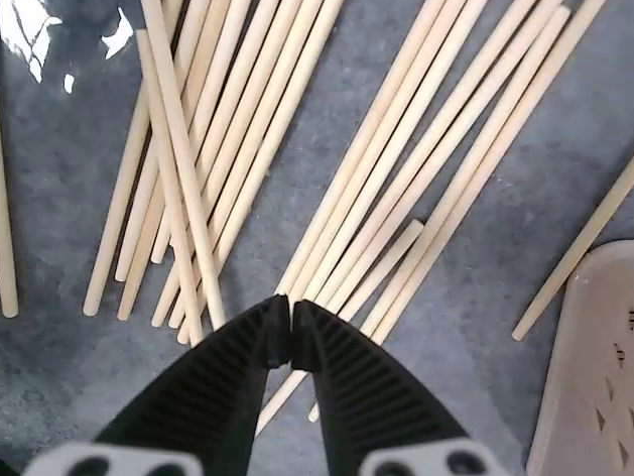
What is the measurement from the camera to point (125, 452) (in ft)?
0.241

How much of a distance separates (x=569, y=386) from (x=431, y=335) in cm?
6.2

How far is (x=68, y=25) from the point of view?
6.14 inches

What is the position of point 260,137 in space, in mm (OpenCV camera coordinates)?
(-21, -37, 169)

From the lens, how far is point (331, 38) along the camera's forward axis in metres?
0.157

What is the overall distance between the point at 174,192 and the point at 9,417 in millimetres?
151

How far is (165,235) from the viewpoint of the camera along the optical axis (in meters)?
0.183

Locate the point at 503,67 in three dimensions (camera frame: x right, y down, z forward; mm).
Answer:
(66, -60, 160)

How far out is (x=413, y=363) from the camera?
0.212m

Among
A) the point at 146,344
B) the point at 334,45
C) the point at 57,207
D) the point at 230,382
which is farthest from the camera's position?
the point at 146,344

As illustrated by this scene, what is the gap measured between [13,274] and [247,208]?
0.338 feet

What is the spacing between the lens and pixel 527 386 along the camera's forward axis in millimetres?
217

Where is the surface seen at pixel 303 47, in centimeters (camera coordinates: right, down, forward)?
(-0.4, -6.6, 15.8)

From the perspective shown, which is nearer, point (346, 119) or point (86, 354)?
point (346, 119)

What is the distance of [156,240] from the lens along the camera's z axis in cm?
18.4

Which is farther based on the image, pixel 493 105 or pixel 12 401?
pixel 12 401

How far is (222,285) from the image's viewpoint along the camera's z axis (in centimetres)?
19.6

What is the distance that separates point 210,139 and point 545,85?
0.401 ft

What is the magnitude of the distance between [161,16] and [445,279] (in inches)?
5.77

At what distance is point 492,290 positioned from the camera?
197 millimetres

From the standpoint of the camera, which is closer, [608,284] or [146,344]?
[608,284]

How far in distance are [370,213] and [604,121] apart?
0.307 feet

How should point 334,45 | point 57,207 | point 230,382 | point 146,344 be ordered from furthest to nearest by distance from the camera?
point 146,344 > point 57,207 > point 334,45 > point 230,382
